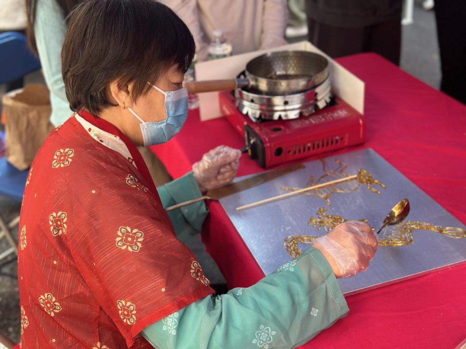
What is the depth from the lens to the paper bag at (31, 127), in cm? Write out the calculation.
Opposite edges: (22, 88), (29, 166)
Actual size across the line of sight ≈ 31.1 cm
Size in the image = √((29 - 22)² + (166 - 88)²) = 78 px
Focal length ≈ 510 px
Distance from the camera = focal length · actual size / size in the image = 510 · 31.1 / 78 = 203.3 cm
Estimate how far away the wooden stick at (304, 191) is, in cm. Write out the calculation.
Opposite edges: (236, 209), (357, 176)
Actual size across the line of sight ≈ 30.9 cm
Size in the image = √((357 - 236)² + (209 - 176)²) = 125 px
Distance from the camera = focal length · actual size / size in the image = 510 · 30.9 / 125 = 126.1 cm
